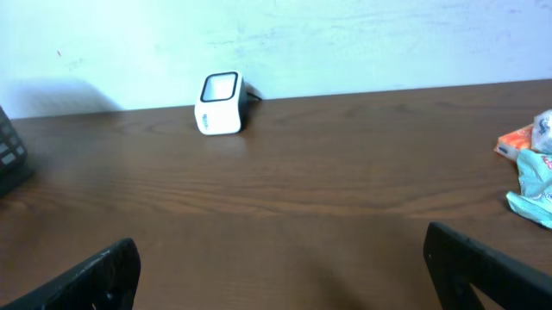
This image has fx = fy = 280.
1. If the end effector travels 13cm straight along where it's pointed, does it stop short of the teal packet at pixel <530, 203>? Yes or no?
yes
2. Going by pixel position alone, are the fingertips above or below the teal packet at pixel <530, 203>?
below
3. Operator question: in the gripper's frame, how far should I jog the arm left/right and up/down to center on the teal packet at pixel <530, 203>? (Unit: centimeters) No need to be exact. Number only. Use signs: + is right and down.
(25, 9)
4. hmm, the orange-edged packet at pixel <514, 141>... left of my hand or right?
right
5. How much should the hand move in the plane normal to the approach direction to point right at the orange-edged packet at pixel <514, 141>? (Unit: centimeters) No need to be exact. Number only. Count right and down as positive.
(30, 6)
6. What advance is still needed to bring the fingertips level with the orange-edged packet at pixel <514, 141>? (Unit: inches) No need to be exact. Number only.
10
